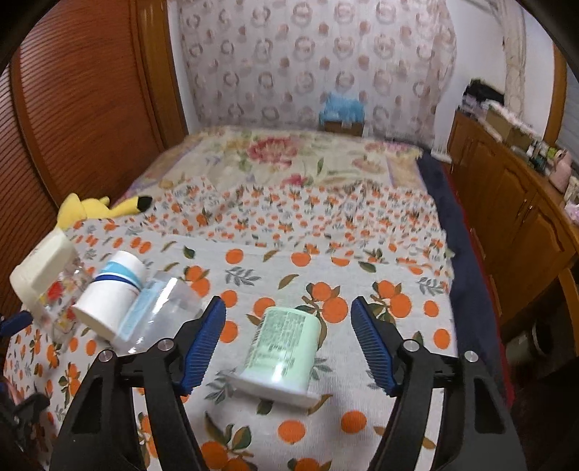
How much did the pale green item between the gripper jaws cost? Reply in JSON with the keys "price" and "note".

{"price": null, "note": "The photo does not show what it cost."}

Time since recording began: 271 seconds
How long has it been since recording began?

It has been 271 seconds since recording began.

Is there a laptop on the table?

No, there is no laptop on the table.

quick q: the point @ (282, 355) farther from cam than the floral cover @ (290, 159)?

No.

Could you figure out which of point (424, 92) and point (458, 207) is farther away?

Point (424, 92), I'd say.

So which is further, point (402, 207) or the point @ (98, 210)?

point (402, 207)

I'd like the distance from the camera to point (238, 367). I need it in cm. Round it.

The depth is 16 centimeters.

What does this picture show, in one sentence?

A table with a floral and dotted covering holds several cups or glasses and a pale green item, with the dark jaws of a gripper in front and wooden furniture around it.

